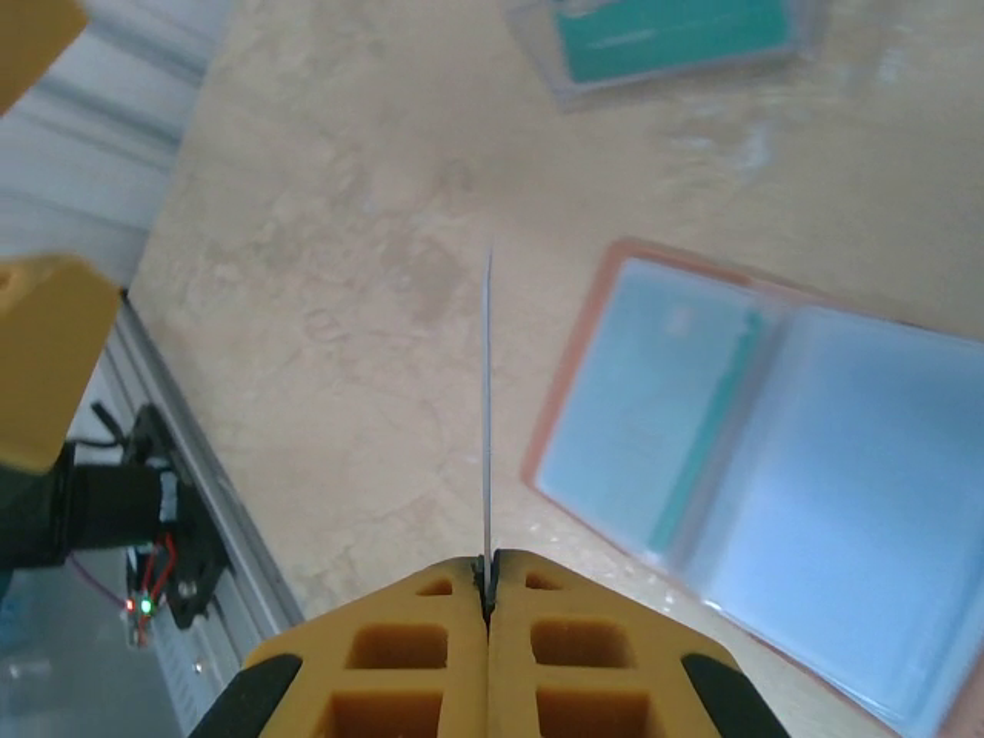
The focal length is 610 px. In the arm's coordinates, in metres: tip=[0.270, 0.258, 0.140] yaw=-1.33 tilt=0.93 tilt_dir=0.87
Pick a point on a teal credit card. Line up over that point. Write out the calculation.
Teal credit card: pixel (612, 39)
Going straight down, the gripper lands at: (739, 548)
Error right in the picture ~ -0.025 m
Error up in the picture ~ 0.185 m
Picture right, in the arm's axes = (cos(yaw), sin(yaw)) = (cos(-1.33), sin(-1.33)) = (0.238, -0.971)
Picture up, in the arm's axes = (-sin(yaw), cos(yaw)) = (0.971, 0.238)
Move = error right * picture right + error up * picture up = -0.025 * (0.238, -0.971) + 0.185 * (0.971, 0.238) = (0.174, 0.068) m
Goal = tip + move = (0.270, 0.258) + (0.174, 0.068) = (0.444, 0.326) m
Length of the move = sqrt(0.174**2 + 0.068**2) = 0.187 m
Lined up before moving (within 0.02 m)? 0.187 >= 0.02, so no
